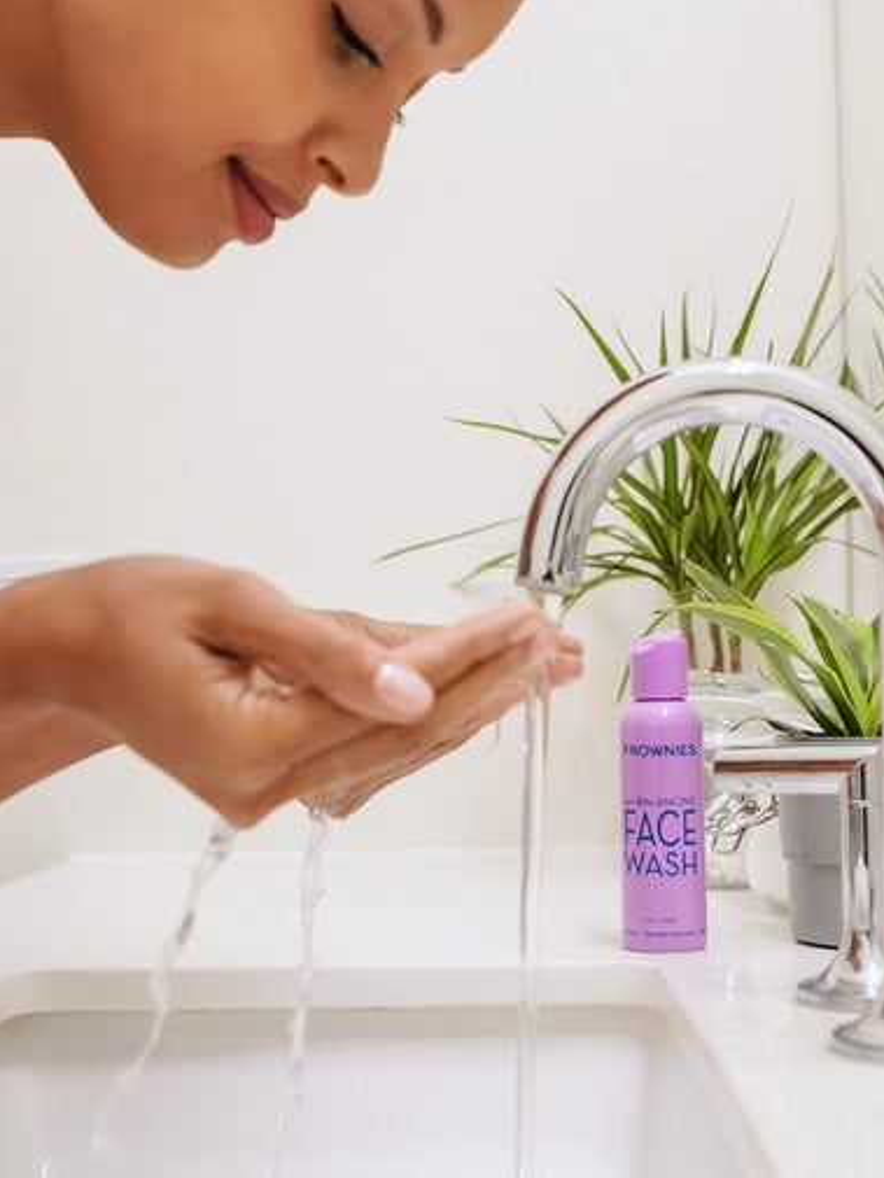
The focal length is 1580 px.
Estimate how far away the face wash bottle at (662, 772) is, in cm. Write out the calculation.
Edges: (661, 631), (667, 953)
True size ≈ 19.1 cm
Size in the image = √((667 − 661)² + (953 − 631)²) = 322 px
Depth = focal length × true size ÷ size in the image = 1580 × 19.1 ÷ 322 = 93.7 cm
